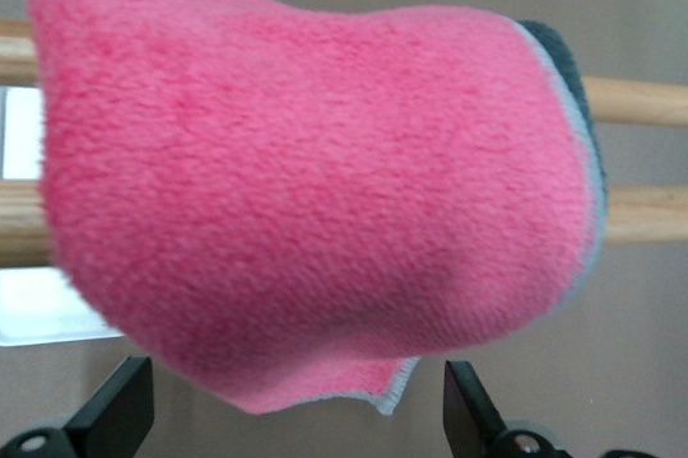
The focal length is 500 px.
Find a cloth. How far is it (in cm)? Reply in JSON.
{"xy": [302, 178], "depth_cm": 7.8}
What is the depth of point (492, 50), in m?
0.094
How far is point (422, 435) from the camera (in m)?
0.222
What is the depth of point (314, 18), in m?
0.094
